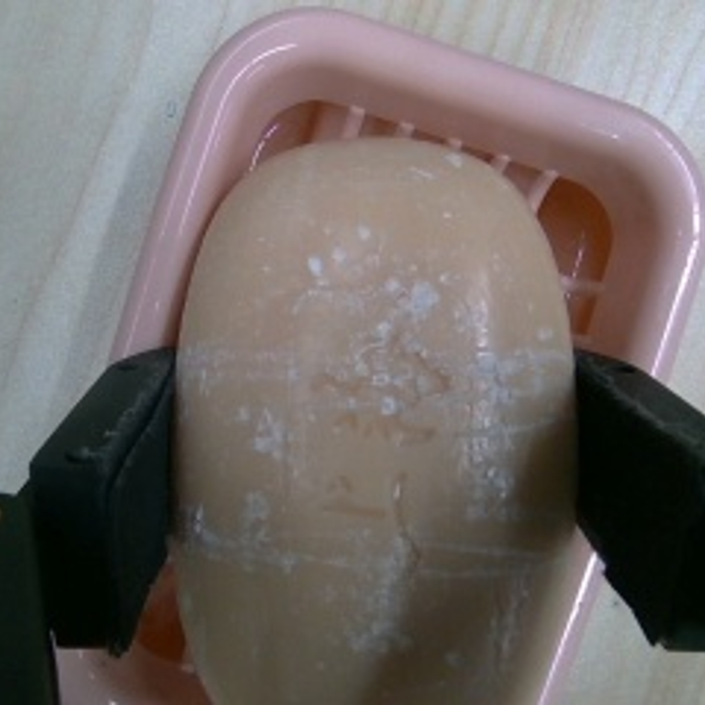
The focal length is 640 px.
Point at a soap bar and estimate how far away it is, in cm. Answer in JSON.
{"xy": [374, 447], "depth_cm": 7.6}
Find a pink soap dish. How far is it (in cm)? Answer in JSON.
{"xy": [318, 77], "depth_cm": 10.5}
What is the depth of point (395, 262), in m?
0.079
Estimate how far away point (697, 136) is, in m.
0.132
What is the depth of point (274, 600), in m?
0.077
